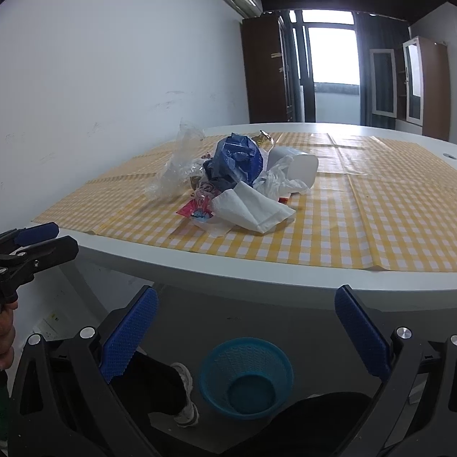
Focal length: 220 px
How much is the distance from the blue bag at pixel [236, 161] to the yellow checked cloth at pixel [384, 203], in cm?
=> about 22.8 centimetres
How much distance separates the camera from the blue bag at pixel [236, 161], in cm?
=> about 27.5 centimetres
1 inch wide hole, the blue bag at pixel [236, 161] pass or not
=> nope
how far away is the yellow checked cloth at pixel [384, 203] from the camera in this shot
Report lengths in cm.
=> about 28.8 centimetres
